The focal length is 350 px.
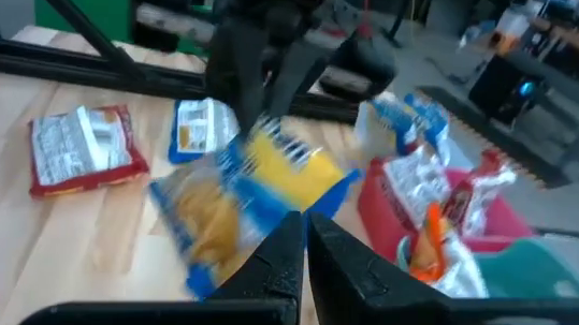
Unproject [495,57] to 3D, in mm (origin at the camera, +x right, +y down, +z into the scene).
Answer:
(1966, -1003, 3437)

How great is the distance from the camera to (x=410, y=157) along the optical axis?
435 millimetres

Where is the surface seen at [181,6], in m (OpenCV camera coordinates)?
(-0.067, -0.096, 0.218)

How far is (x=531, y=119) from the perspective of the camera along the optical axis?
3440 millimetres

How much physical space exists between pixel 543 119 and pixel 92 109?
3960 mm

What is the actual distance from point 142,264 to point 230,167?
0.649 ft

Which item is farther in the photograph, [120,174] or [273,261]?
[120,174]

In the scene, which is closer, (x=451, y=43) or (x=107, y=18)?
(x=107, y=18)

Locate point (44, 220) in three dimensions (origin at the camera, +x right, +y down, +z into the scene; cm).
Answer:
(-24.0, 5.7, 33.3)

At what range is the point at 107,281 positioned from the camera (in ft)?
0.996

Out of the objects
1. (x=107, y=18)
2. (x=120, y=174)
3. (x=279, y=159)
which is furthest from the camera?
(x=107, y=18)

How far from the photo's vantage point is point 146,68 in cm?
56.3

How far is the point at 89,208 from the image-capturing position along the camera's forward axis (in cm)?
35.9

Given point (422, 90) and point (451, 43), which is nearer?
point (422, 90)

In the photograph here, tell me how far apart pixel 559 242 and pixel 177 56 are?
2.342m

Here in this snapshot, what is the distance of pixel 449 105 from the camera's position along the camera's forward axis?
132.69 inches

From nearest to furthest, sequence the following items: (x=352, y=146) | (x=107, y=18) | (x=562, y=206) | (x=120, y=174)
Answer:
1. (x=120, y=174)
2. (x=352, y=146)
3. (x=107, y=18)
4. (x=562, y=206)

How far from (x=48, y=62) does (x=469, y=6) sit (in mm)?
5036

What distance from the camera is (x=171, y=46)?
0.809 ft

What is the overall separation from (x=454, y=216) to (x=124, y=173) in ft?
1.226

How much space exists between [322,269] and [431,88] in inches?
153.86

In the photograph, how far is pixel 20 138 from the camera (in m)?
0.409

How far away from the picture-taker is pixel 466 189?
1.232 feet
